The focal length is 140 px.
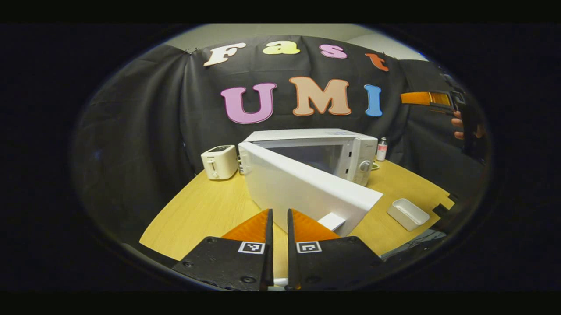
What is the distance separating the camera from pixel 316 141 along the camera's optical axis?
0.379 metres

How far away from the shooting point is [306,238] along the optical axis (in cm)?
9.0

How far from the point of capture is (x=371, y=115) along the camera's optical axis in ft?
2.404

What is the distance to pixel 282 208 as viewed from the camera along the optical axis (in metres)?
0.252

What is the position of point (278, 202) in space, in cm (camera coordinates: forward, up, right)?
(25.6, -8.9, -0.5)

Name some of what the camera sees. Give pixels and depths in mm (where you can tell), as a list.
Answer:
- cream toaster (219, 162): 564 mm
- white rectangular food container (407, 213)
- white microwave (350, 148): 396 mm
- small bottle (382, 148): 653 mm
- wooden table (206, 210): 393 mm

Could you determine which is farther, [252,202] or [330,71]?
[330,71]

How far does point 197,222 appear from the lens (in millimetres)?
333

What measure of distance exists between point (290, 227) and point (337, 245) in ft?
0.155

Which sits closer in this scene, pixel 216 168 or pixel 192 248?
pixel 192 248

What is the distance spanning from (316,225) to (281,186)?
0.121 m

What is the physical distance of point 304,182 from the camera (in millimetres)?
171

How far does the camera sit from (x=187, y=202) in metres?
0.426

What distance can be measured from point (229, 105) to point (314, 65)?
55.3cm

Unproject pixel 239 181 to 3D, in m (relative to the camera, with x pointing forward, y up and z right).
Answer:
(0.586, -0.102, -0.180)

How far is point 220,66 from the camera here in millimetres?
558

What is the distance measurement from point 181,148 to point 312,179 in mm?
873

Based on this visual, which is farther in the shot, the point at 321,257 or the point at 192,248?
the point at 192,248
